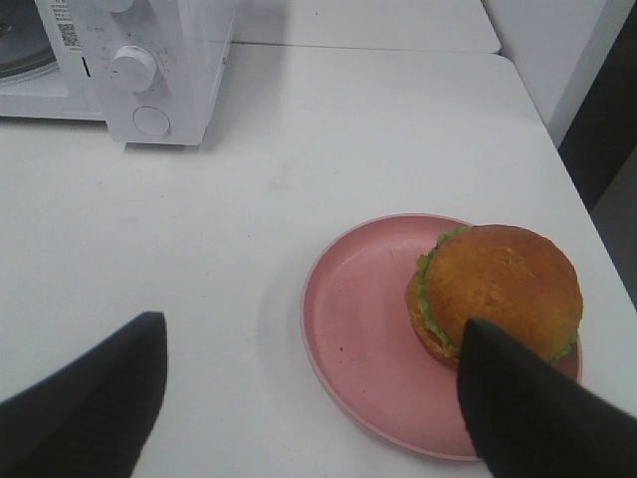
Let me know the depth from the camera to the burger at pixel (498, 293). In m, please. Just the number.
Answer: 0.313
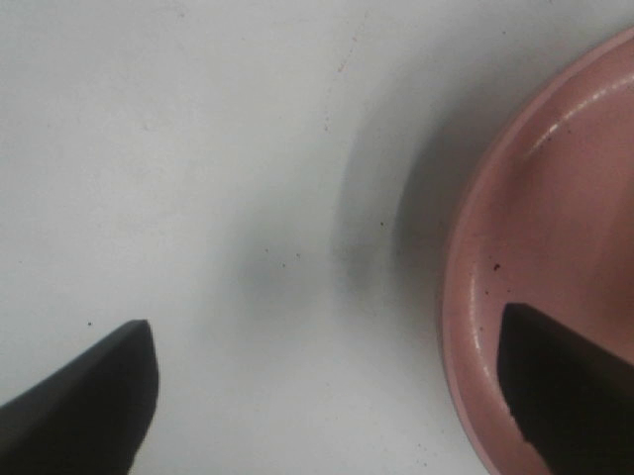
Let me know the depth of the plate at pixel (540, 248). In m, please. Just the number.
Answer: 0.194
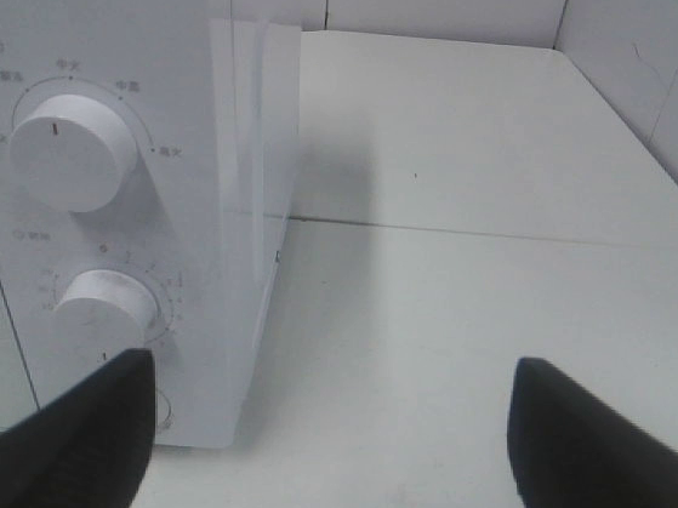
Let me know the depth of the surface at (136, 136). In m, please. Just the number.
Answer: 0.211
